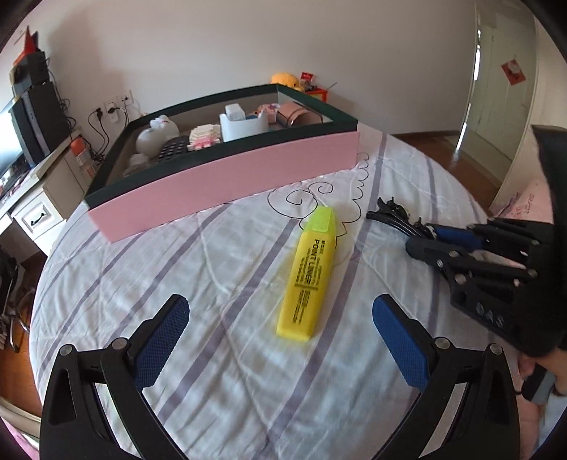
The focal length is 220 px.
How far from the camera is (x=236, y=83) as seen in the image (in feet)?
3.427

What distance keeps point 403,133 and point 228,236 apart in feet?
7.356

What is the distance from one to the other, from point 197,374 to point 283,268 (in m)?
0.092

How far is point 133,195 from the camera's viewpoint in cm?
16.0

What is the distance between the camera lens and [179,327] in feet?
0.303

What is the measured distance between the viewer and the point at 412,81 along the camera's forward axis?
4.574ft

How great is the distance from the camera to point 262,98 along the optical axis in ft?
1.163

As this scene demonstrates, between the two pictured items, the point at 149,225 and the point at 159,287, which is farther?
the point at 149,225

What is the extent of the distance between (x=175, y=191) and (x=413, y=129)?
2.375 metres

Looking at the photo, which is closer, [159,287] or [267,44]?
[159,287]

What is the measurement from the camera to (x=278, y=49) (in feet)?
3.193

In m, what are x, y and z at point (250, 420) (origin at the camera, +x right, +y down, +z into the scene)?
(-0.017, 0.103, 0.086)

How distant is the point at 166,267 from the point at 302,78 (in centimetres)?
140.1

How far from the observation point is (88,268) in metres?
0.155

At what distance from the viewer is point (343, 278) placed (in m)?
0.147

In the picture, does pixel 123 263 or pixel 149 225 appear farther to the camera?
pixel 149 225

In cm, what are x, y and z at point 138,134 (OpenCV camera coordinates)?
(-24.8, -16.7, 29.9)

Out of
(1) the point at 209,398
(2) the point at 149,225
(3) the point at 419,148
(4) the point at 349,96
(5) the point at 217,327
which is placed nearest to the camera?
(1) the point at 209,398

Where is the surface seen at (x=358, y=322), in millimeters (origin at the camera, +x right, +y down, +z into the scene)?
(47, 57, 124)

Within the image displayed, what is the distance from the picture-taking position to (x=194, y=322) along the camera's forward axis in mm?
128

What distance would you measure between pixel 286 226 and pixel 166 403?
159mm

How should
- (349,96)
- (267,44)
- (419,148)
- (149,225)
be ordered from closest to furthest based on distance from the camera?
1. (149,225)
2. (267,44)
3. (349,96)
4. (419,148)

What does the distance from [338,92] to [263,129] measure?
1.434 metres
